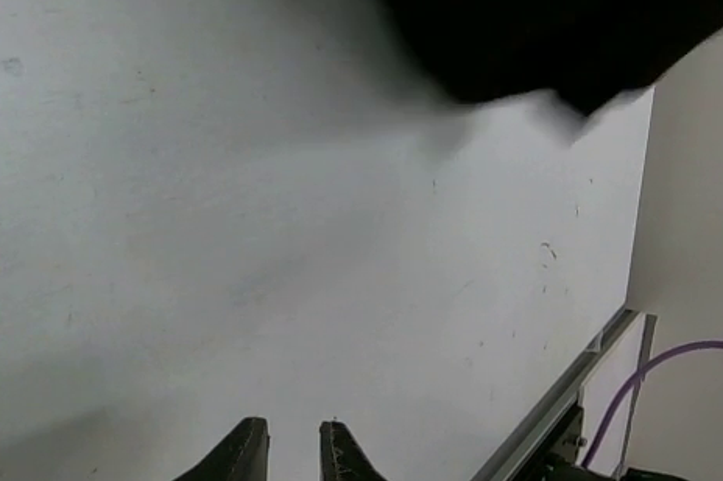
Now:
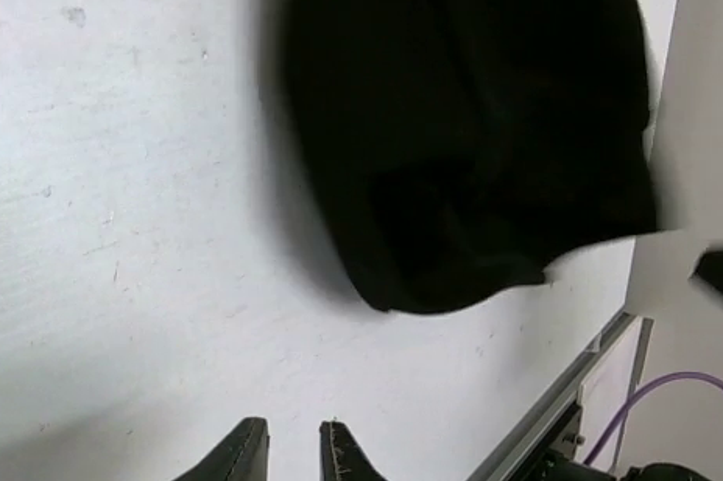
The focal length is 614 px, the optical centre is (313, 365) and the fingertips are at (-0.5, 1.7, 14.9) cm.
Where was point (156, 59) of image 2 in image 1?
[100, 102]
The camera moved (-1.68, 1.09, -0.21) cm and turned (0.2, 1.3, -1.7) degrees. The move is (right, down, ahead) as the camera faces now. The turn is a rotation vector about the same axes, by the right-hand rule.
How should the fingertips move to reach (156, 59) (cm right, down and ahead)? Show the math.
Match in image 1: (100, 102)
Lens distortion: small
With the camera's turn undone = (100, 102) rotated by (-0.2, -1.3, 1.7) degrees = (93, 96)
Shift in x = 93 - 156 = -63 px
Pixels from centre = 93 - 313 = -220 px
Depth = (focal length * move right - pixels from centre * move ahead) / shift = (614 * (-1.68) - (-220) * (-0.21)) / (-63) = (-1031.52 - 46.2) / (-63) = -1077.72 / (-63) = 17.1 cm
Right of the camera = (x - centre x) * depth / focal length = (156 - 313) * 17.1 / 614 = -4.4 cm
Down from the camera = (y - centre y) * depth / focal length = (59 - 365) * 17.1 / 614 = -8.5 cm
From the fingertips = (right, down, depth) - fingertips = (-4.4, -8.5, 17.1) - (-0.5, 1.7, 14.9) = (-3.9, -10.2, 2.2) cm
Would closing now pinch that exact spot? no
